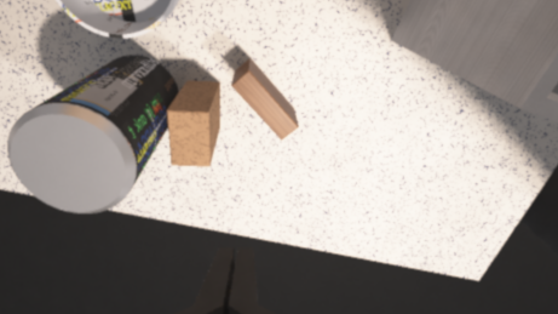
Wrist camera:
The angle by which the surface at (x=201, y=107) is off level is 88°.
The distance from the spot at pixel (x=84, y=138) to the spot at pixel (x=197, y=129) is 7.2 centimetres.
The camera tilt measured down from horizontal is 62°.
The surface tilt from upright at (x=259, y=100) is 90°.
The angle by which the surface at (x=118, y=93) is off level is 90°.
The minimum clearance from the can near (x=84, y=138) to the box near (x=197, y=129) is 0.6 centimetres.
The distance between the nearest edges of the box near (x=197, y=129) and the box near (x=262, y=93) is 1.5 centimetres.
